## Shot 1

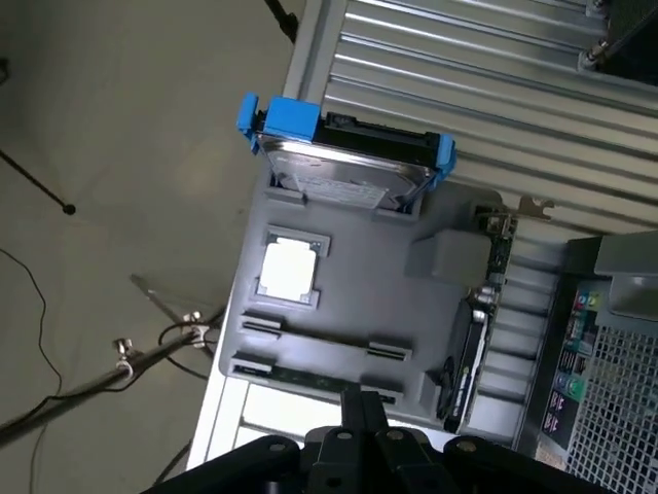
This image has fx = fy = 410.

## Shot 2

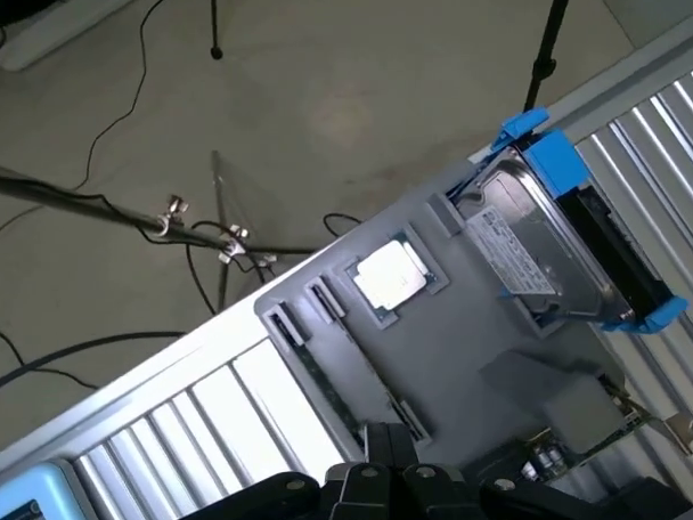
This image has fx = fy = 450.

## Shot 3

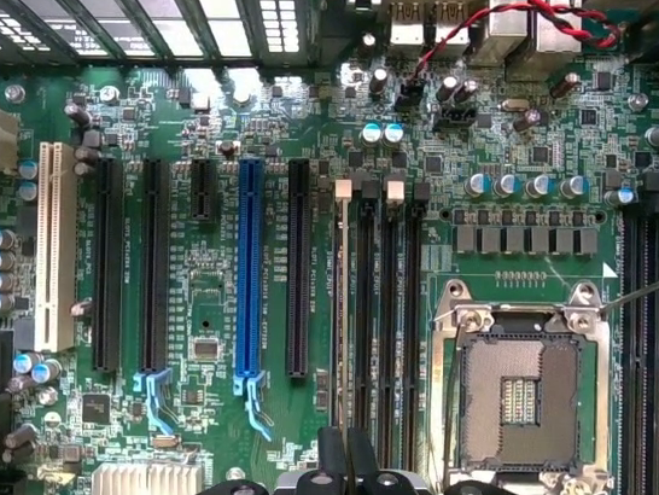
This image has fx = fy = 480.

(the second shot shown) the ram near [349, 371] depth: 14 inches
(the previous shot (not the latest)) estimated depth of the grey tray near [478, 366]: 14 inches
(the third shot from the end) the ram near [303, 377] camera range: 14 inches
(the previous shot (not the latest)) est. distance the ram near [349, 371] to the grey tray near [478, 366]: 4 inches
